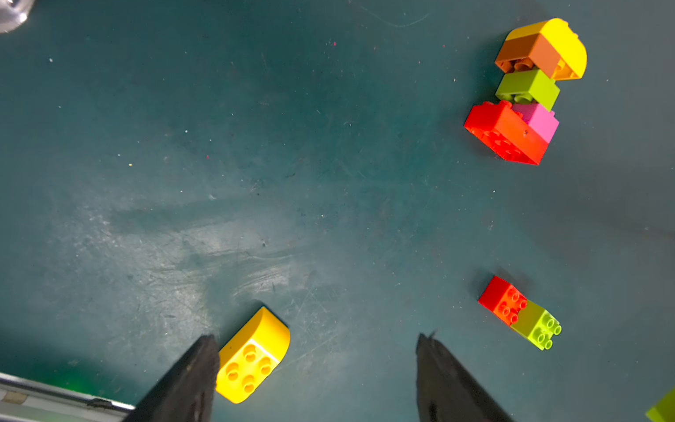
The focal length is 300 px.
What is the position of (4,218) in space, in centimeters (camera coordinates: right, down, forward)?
(-18.6, 0.4, 15.4)

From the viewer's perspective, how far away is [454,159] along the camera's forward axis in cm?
26.2

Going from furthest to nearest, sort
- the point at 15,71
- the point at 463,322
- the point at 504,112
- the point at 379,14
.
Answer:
the point at 463,322 > the point at 504,112 > the point at 379,14 > the point at 15,71

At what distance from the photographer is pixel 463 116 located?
254mm

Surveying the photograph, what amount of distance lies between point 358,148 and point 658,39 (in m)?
0.366

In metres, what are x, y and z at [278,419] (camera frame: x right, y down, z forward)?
(-0.051, 0.161, 0.257)

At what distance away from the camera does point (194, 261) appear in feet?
0.654

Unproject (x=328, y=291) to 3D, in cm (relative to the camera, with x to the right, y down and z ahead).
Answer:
(-0.8, 6.0, 24.5)

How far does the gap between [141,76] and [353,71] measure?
0.136 metres

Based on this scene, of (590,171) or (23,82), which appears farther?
(590,171)

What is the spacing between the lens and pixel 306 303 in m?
0.241

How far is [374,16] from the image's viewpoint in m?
0.205

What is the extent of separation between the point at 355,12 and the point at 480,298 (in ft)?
0.899

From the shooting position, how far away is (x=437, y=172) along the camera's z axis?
0.258m

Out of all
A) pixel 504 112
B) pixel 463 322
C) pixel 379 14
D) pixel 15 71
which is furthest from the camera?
pixel 463 322

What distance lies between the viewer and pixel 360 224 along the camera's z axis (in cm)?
24.2

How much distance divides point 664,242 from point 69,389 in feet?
2.157

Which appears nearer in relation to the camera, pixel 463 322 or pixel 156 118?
pixel 156 118

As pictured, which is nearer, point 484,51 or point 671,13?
point 484,51

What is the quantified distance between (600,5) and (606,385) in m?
0.461

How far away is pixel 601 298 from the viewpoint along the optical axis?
40.0 cm

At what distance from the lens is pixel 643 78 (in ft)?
1.089

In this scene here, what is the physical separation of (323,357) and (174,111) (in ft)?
0.694
